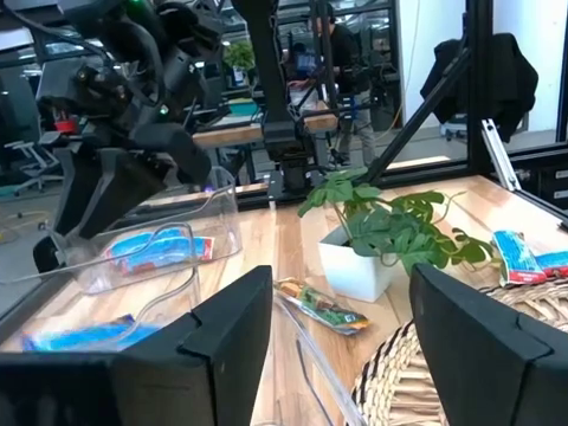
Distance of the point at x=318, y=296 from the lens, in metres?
roughly 0.425 metres
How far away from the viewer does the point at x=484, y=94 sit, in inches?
roughly 27.2 inches
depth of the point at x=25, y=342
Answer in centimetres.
roughly 45.8 centimetres
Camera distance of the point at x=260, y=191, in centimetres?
roughly 83.2 centimetres
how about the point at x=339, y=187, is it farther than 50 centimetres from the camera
no
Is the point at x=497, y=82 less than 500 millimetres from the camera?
no
